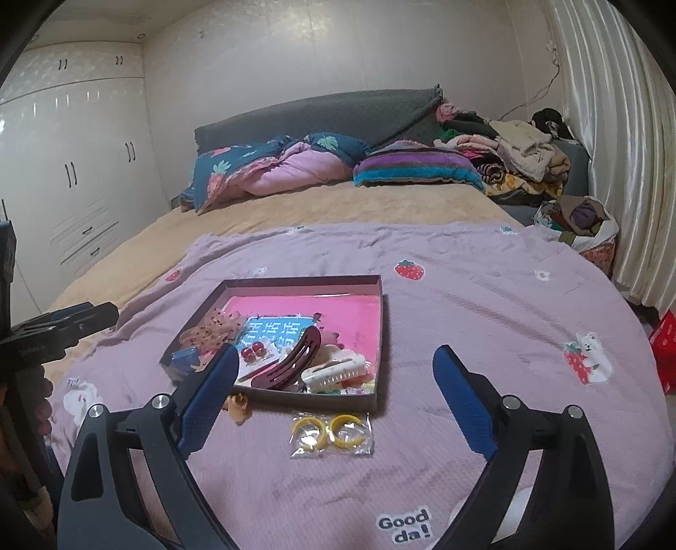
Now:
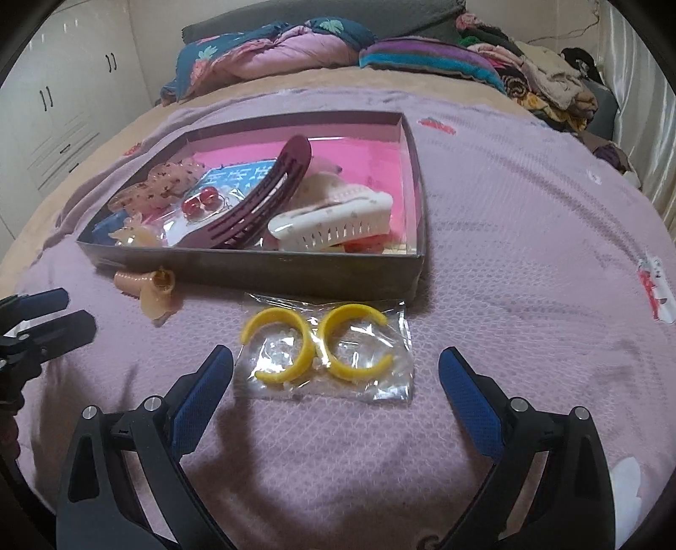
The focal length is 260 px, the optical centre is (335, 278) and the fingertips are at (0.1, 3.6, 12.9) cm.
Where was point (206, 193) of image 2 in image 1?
[256, 346]
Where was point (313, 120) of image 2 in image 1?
[318, 283]
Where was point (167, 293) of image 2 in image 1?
[244, 407]
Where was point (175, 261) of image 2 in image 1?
[248, 392]
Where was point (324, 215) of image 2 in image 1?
[329, 371]
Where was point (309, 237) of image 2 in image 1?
[322, 381]
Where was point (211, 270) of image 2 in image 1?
[270, 397]
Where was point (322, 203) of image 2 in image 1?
[328, 362]
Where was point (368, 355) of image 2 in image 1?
[352, 436]
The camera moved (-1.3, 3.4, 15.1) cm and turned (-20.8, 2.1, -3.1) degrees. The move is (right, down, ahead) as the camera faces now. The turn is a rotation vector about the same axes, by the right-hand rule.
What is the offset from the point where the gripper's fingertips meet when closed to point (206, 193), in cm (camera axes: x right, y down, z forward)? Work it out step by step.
In image 1: (256, 346)
Lens distortion: too large to triangulate
Estimated depth ≈ 19.2 cm
Right of the camera ≈ -10.9 cm
Down from the camera ≈ -7.1 cm
Offset = (right, down, depth) - fingertips = (-10.9, -7.1, 19.2) - (0.1, 3.6, 12.9) = (-11.0, -10.7, 6.3) cm
Is that point where the fingertips would close? no
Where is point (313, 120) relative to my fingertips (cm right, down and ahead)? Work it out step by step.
In image 1: (318, 283)
Lens distortion: too large to triangulate
Estimated depth ≈ 26.5 cm
Right of the camera ≈ -2.6 cm
Down from the camera ≈ -18.6 cm
Offset = (right, down, depth) - fingertips = (-2.6, -18.6, 26.5) - (0.1, 3.6, 12.9) = (-2.7, -22.2, 13.6) cm
Is that point where the fingertips would close? no
